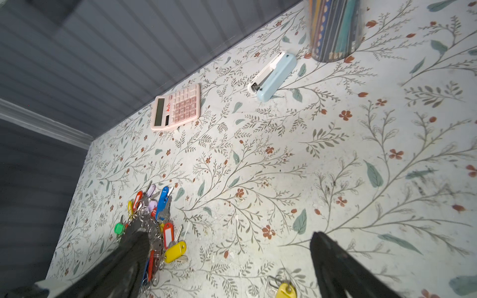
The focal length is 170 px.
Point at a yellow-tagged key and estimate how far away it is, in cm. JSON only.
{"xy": [176, 250], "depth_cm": 31.1}
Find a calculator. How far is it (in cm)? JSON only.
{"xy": [176, 108], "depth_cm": 46.9}
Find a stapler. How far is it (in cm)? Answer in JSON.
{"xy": [264, 86], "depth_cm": 32.9}
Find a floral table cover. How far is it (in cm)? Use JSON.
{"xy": [348, 158], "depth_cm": 23.7}
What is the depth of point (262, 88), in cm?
33.0
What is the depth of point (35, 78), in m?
0.534
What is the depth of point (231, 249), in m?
0.272
